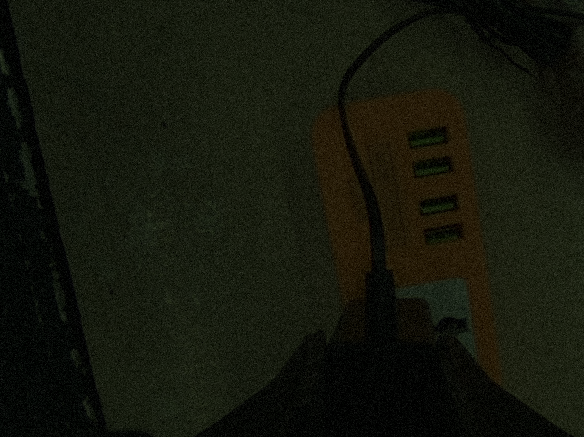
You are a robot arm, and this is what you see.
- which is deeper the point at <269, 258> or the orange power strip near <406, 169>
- the point at <269, 258>
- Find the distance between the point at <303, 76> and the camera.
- 21.3 centimeters
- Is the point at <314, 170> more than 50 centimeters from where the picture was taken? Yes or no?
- no
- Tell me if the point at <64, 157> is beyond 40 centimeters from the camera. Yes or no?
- no
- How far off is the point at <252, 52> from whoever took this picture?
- 21.3 centimeters
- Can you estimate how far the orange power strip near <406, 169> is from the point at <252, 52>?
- 7.2 centimeters
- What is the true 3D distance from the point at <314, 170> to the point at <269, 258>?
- 3.6 centimeters
